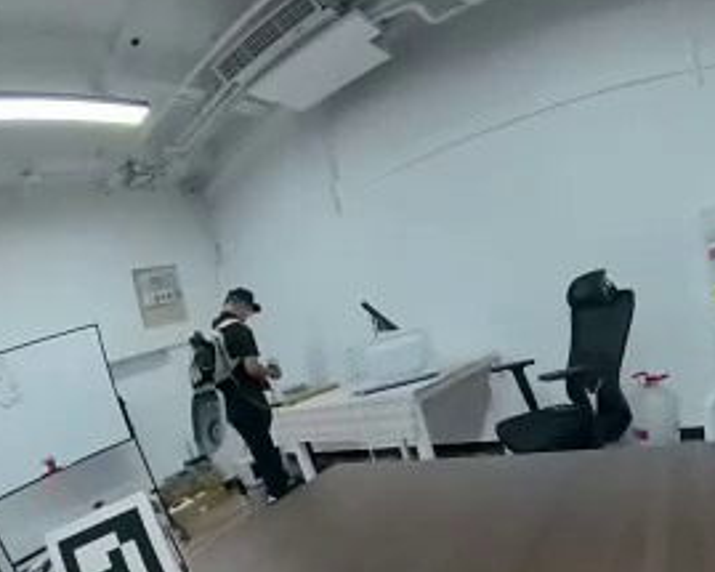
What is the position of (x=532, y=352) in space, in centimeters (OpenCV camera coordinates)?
(103.8, 37.0, 226.8)

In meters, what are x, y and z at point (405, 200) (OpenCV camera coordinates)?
(0.310, -0.588, 2.910)

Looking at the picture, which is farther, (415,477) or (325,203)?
(325,203)

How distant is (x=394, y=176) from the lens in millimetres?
2973

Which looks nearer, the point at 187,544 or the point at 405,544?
the point at 405,544

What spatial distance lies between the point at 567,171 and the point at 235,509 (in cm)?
344.4

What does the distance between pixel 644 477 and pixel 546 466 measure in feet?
0.555

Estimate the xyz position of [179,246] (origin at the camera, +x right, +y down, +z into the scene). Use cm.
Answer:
(-175.5, -43.7, 429.1)

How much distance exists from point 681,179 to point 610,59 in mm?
829

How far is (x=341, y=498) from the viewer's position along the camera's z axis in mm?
693

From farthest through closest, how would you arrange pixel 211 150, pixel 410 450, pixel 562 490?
pixel 211 150 → pixel 410 450 → pixel 562 490

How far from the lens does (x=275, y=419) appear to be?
2.408 metres

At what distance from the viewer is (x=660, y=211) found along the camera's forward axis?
69.91 inches

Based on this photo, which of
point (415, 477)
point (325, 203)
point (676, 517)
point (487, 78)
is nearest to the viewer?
point (676, 517)

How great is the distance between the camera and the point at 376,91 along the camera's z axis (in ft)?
10.163

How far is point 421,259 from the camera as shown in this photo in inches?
111.13

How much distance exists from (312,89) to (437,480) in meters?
3.008

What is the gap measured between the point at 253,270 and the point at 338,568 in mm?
3793

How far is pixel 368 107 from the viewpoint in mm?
3145

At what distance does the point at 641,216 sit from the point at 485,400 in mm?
1505

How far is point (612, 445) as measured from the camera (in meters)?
1.557

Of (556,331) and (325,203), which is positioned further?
(325,203)

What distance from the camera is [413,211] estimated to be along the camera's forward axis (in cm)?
286.3
